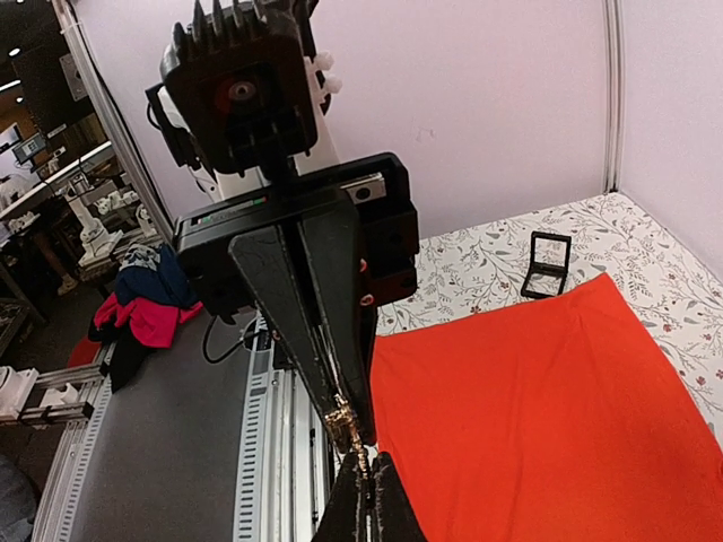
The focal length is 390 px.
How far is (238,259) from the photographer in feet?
0.421

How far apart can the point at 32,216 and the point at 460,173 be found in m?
3.448

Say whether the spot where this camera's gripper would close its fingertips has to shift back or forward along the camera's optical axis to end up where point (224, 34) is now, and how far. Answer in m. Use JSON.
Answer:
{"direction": "back", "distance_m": 0.019}

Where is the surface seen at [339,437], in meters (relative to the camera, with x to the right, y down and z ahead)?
(-0.007, 0.048, 0.103)

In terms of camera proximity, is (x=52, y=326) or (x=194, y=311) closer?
(x=194, y=311)

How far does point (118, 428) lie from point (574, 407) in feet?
2.463

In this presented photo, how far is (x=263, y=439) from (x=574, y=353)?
1.517 ft

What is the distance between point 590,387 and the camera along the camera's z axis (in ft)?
1.434

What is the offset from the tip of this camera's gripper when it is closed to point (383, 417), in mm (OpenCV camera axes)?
(26, 149, 402)

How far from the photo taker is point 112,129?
0.602 meters

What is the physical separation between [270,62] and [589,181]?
3.077 feet

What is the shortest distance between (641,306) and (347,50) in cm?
66.1

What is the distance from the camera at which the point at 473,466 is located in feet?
1.338

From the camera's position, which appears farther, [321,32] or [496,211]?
[496,211]

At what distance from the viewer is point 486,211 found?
83.6 centimetres

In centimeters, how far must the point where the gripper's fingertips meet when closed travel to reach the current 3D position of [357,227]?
7.8

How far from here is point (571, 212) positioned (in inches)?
29.23

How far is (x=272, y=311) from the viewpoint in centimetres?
12.0

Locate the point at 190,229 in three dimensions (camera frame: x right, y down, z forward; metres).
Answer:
(-0.069, -0.016, 0.143)

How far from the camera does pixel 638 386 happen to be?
0.411m

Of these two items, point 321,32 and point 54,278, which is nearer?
point 321,32

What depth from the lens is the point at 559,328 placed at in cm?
52.6

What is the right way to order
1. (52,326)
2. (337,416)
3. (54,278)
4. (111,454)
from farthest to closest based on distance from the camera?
(54,278) > (52,326) > (111,454) > (337,416)

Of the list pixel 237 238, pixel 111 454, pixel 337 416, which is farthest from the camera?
pixel 111 454

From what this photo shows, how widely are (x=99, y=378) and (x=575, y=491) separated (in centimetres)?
88.7

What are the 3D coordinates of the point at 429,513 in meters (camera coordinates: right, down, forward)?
(0.076, 0.280, 0.376)

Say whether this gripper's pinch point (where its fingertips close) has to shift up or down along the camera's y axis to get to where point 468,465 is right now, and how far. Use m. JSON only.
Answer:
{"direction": "down", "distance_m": 0.184}
